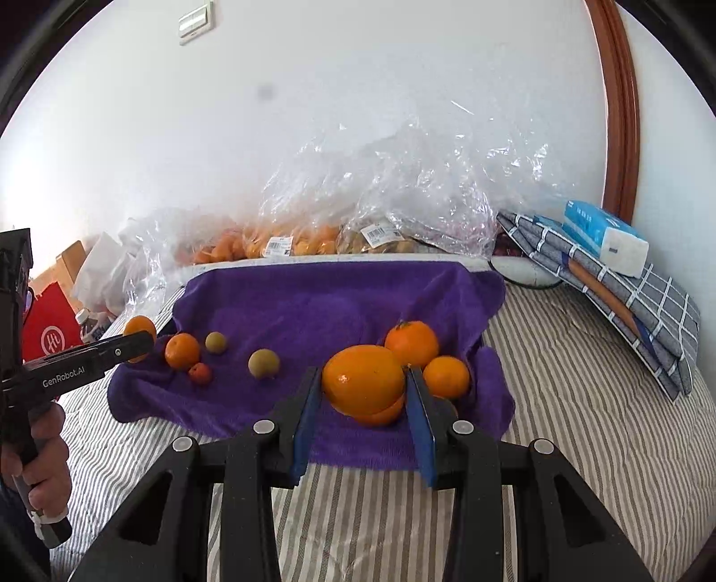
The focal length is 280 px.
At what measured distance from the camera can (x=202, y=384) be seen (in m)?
0.22

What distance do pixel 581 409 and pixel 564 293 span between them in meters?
0.17

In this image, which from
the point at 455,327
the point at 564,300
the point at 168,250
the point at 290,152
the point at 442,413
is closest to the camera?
the point at 442,413

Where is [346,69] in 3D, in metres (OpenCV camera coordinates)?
(-0.028, -0.376, 0.322)

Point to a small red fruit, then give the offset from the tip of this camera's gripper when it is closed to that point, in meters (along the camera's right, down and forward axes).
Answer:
[199, 372], offset (-0.153, 0.026, 0.090)

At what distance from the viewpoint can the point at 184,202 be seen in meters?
0.47

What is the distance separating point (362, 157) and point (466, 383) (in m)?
0.36

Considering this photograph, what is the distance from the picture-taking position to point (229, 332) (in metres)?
0.28

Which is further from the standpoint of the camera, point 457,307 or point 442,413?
point 457,307

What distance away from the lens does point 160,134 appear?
15.06 inches

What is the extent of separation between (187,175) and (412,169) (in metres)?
0.45

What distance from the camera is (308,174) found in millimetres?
405

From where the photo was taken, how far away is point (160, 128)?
0.37m

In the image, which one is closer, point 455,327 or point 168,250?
point 455,327

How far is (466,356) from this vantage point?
0.632 feet

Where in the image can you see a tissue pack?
(603,237)

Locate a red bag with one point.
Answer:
(49, 331)

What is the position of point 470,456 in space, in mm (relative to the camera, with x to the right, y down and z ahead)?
(29, 41, 63)

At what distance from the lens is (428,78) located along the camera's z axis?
319 mm

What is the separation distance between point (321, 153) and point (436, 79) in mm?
227
